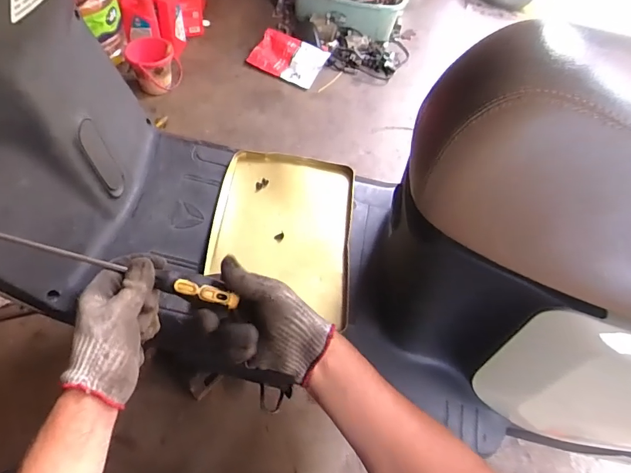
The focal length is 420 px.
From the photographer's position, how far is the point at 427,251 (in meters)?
0.460

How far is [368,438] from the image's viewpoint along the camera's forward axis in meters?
0.389

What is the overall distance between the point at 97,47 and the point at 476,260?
0.583 metres

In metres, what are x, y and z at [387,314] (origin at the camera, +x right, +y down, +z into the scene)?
(0.097, 0.107, 0.582)

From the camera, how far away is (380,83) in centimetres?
168.5

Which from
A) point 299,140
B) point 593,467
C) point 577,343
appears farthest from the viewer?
point 299,140

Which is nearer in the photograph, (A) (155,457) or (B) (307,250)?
(B) (307,250)

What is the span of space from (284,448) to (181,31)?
1.464 meters

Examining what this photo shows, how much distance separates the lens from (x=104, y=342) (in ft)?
1.153

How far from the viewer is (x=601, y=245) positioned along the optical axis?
13.46 inches

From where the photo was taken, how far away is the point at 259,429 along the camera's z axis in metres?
0.871

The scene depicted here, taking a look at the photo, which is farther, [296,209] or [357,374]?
[296,209]

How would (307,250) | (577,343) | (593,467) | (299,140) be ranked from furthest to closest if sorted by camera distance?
1. (299,140)
2. (593,467)
3. (307,250)
4. (577,343)

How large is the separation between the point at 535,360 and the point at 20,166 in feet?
1.972

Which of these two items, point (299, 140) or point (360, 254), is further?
point (299, 140)

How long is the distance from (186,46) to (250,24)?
0.321 meters

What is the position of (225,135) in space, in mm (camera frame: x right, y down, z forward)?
(-292, -326, 1330)

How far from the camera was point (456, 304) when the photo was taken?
48.7 cm

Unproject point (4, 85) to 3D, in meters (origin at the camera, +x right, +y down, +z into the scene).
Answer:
(-0.296, -0.144, 0.379)

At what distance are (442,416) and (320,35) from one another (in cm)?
160.0

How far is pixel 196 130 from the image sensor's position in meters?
1.407

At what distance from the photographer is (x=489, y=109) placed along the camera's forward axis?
33.6 centimetres

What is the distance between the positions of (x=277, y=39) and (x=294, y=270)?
1329 millimetres
